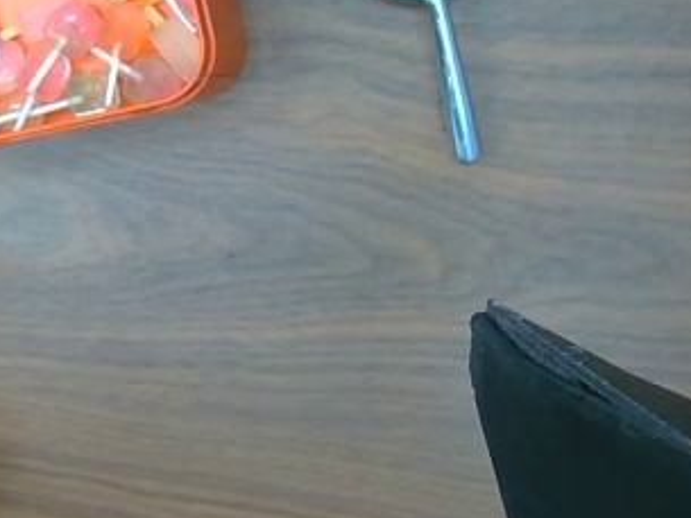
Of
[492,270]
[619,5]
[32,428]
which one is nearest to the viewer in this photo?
[619,5]

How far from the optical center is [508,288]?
367 mm

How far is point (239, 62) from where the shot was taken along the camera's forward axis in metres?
0.345

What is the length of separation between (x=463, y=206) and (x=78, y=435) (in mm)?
201

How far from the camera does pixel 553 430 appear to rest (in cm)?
11.7

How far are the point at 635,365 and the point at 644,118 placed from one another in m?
0.097

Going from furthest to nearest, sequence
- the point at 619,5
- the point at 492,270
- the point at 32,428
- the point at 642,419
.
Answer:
the point at 32,428 → the point at 492,270 → the point at 619,5 → the point at 642,419

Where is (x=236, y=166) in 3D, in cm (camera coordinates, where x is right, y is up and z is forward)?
(-4.5, 3.8, 36.6)

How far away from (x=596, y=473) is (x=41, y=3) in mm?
318

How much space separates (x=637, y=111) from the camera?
348mm

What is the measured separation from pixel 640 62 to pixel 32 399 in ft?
0.960

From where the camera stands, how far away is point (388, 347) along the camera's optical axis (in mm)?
378

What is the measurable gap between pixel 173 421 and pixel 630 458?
31.9 centimetres

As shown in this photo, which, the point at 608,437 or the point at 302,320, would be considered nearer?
the point at 608,437

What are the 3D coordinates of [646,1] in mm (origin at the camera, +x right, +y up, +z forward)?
(109, 95, 338)

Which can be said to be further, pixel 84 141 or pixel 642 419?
pixel 84 141

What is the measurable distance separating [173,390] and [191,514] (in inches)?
2.35

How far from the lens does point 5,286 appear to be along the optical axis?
1.273 ft

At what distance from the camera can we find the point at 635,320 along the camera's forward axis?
0.366m

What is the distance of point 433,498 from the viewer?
15.40 inches

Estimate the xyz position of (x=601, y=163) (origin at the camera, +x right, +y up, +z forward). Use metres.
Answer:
(0.096, 0.036, 0.353)

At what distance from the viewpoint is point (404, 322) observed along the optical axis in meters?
0.374

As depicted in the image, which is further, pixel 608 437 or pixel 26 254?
pixel 26 254
